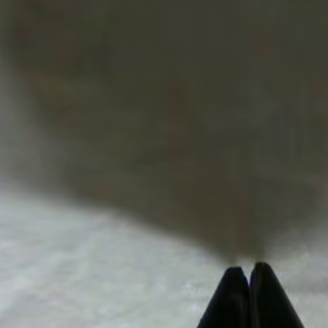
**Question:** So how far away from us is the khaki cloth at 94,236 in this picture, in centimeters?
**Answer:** 11.1 centimeters

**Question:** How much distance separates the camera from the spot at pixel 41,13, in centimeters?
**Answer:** 8.8 centimeters

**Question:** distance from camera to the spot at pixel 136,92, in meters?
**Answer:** 0.092 meters

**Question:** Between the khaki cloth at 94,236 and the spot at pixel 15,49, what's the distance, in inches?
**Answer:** 1.9 inches

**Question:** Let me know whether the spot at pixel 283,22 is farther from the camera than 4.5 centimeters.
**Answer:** yes

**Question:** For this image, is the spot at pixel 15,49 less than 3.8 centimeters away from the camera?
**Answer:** no

